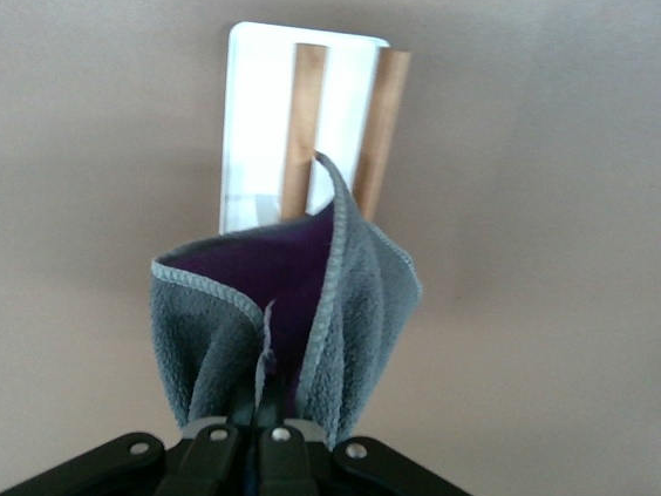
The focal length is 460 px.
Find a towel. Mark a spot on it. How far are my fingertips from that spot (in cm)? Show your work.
Where the fingertips would meet: pixel (261, 417), depth ≈ 16.4 cm
Towel: pixel (305, 299), depth ≈ 23.9 cm
Ahead = object depth − fingertip depth = 23.9 − 16.4 = 7.5 cm
Right of the fingertips ≈ 1.9 cm
Down from the fingertips ≈ -3.4 cm
Distance = √(ahead² + right² + down²) = √(7.5² + 1.9² + (-3.4)²) = 8.5 cm
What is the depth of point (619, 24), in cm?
31.4
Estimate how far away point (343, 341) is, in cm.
23.8
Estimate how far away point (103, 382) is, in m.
0.423
